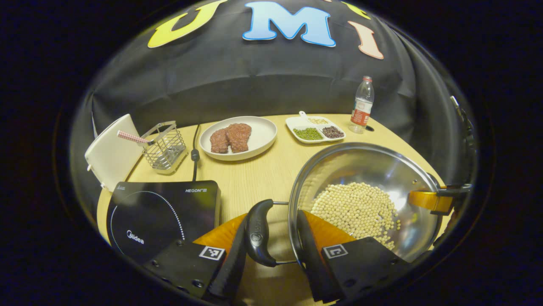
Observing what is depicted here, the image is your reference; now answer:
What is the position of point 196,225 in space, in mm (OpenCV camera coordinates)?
(-93, 99, 127)

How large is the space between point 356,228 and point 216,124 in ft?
1.541

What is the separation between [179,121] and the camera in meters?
0.453

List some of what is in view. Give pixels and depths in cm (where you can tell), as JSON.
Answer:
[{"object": "cooktop", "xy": [163, 212]}, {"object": "pot", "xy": [360, 199], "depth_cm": 19.3}, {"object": "worktop", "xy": [254, 178], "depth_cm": 26.4}]

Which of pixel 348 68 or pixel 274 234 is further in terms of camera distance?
pixel 348 68

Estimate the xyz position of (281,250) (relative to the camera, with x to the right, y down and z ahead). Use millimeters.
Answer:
(14, 151, 145)

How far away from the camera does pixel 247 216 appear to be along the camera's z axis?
0.396ft

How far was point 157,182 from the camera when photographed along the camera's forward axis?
17.2 centimetres

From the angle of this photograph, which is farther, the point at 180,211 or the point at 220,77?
the point at 220,77

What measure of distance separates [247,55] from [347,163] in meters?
0.477

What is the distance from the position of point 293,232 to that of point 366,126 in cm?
55.1

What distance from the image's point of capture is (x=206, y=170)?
0.933 feet

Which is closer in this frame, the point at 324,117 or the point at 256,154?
the point at 256,154

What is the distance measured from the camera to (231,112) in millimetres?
488

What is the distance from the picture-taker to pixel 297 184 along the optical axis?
0.155m

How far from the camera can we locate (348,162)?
0.217m

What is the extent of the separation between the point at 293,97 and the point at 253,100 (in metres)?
0.159

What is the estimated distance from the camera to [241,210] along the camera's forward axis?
0.668 feet
